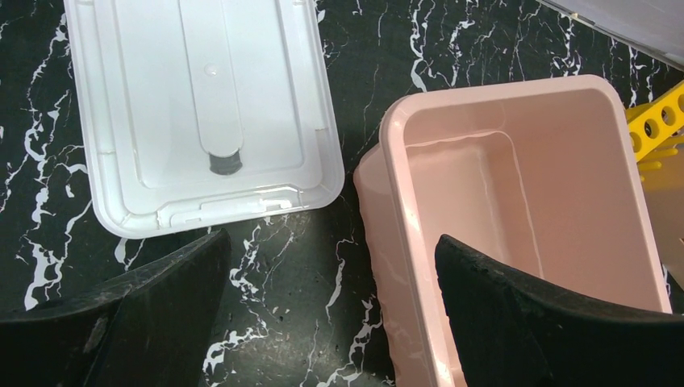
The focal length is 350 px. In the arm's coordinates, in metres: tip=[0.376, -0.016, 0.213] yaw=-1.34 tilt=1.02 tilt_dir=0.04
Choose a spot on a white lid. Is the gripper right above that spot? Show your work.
White lid: at (200, 70)
Spot straight below the gripper: (274, 240)
Offset right in the image ≈ -0.075 m
Offset up in the image ≈ 0.159 m
Image right, in the arm's axes = (cos(yaw), sin(yaw)) = (cos(-1.34), sin(-1.34)) = (0.229, -0.973)
Image up, in the arm's axes = (-sin(yaw), cos(yaw)) = (0.973, 0.229)
Move = offset right × image right + offset up × image up = -0.075 × (0.229, -0.973) + 0.159 × (0.973, 0.229) = (0.138, 0.109) m
Goal = tip + move = (0.376, -0.016) + (0.138, 0.109) = (0.514, 0.093) m
Length of the move = √(0.138² + 0.109²) = 0.176 m
Lined up (within 0.02 m)? 0.176 ≥ 0.02, so no
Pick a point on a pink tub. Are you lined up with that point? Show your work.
Pink tub: at (497, 168)
Spot straight below the gripper: (274, 240)
Offset right in the image ≈ 0.245 m
Offset up in the image ≈ 0.081 m
Image right, in the arm's axes = (cos(yaw), sin(yaw)) = (cos(-1.34), sin(-1.34)) = (0.229, -0.973)
Image up, in the arm's axes = (-sin(yaw), cos(yaw)) = (0.973, 0.229)
Move = offset right × image right + offset up × image up = 0.245 × (0.229, -0.973) + 0.081 × (0.973, 0.229) = (0.135, -0.220) m
Goal = tip + move = (0.376, -0.016) + (0.135, -0.220) = (0.511, -0.236) m
Length of the move = √(0.135² + (-0.220)²) = 0.258 m
Lined up (within 0.02 m)? 0.258 ≥ 0.02, so no
